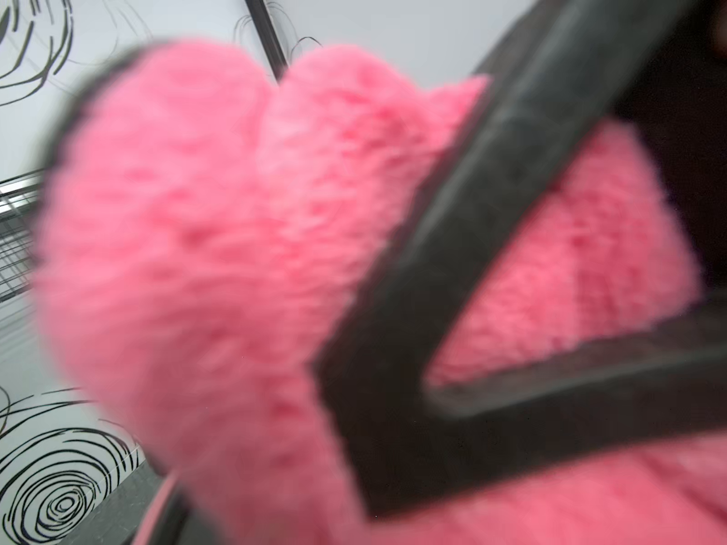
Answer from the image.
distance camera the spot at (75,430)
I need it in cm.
~44.7 cm.
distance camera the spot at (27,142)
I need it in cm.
~41.1 cm.
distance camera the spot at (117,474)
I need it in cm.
~48.1 cm.
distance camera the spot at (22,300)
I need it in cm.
~41.0 cm.
